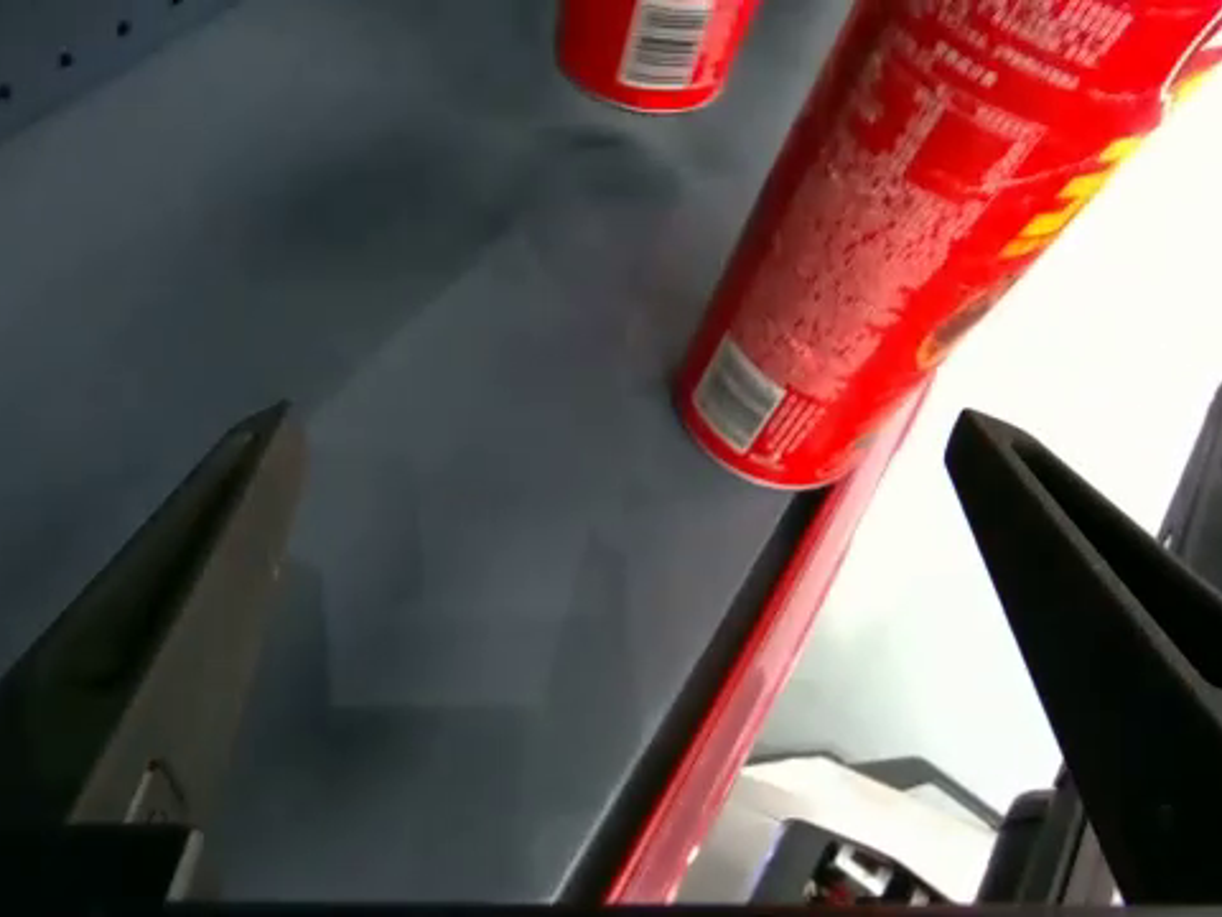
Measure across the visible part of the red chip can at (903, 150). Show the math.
True size ~ 6.2 cm
Endpoints: (822, 76), (1029, 265)
Apparent size = sqrt((1029 - 822)**2 + (265 - 76)**2) = 280 px
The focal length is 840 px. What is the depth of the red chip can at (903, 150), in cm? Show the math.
Distance from the camera = focal length * true size / apparent size = 840 * 6.2 / 280 = 18.6 cm
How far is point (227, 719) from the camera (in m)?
0.10
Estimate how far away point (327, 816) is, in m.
0.20
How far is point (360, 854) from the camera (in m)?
0.20
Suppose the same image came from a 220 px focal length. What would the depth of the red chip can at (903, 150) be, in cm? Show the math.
Distance from the camera = focal length * true size / apparent size = 220 * 6.2 / 280 = 4.9 cm
